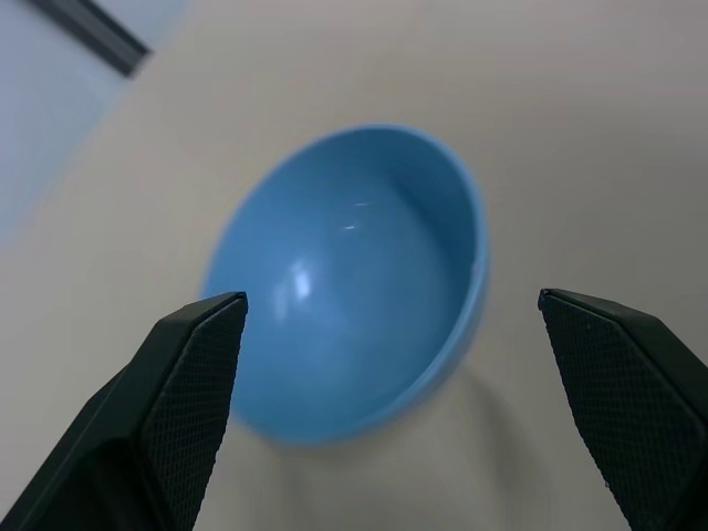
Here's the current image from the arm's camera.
need distance the surface at [63, 62] to the surface at [151, 405]
No need to be exact.
Answer: About 0.77 m.
Is there a blue bowl in this image?
Answer: yes
